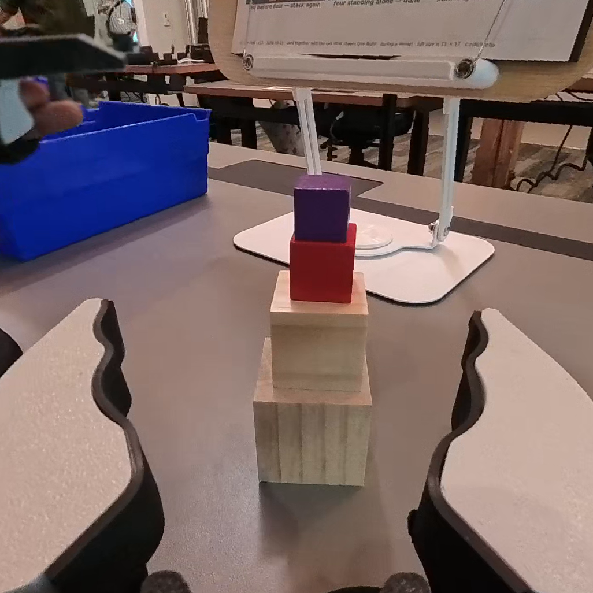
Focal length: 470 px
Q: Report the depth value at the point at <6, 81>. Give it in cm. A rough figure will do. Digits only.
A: 23
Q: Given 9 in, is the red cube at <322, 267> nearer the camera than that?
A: yes
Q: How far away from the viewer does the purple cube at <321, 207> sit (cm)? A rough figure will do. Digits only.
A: 17
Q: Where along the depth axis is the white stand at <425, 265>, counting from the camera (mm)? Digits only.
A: 428
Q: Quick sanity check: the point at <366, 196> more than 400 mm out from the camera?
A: yes
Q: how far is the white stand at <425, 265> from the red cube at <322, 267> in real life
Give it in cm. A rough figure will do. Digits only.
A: 27
